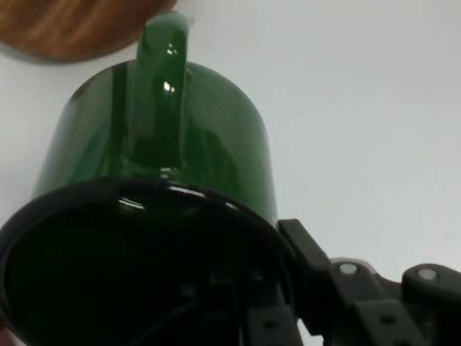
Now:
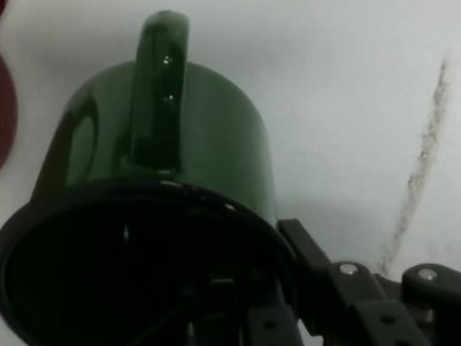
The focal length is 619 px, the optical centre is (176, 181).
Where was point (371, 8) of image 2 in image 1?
hidden
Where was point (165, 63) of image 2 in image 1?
moved
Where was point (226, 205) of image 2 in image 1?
moved
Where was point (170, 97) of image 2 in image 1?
moved
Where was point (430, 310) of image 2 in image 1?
moved
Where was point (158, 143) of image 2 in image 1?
moved
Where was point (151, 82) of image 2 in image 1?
moved
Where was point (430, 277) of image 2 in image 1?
on the gripper
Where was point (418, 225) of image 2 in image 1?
out of view
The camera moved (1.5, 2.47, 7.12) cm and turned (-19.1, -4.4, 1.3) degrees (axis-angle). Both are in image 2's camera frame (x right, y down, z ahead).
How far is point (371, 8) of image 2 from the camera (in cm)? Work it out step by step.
In image 1: hidden, so can't triangulate
Depth ≈ 23.5 cm
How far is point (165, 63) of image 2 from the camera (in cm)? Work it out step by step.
In image 1: it moved, so can't triangulate
Depth ≈ 15.7 cm
